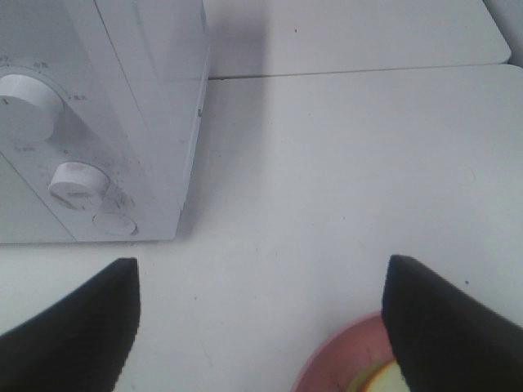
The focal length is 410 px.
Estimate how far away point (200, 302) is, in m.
0.353
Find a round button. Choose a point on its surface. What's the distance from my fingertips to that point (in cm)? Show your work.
Where the fingertips would meet: at (262, 285), depth ≈ 12.0 cm
Round button: at (114, 223), depth ≈ 35.3 cm
Ahead = object depth - fingertip depth = 35.3 - 12.0 = 23.3 cm
Right of the fingertips ≈ -12.6 cm
Down from the fingertips ≈ 0.6 cm
Straight-line distance = √(ahead² + right² + down²) = √(23.3² + (-12.6)² + 0.6²) = 26.5 cm
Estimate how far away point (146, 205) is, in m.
0.331
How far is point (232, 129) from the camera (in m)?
0.483
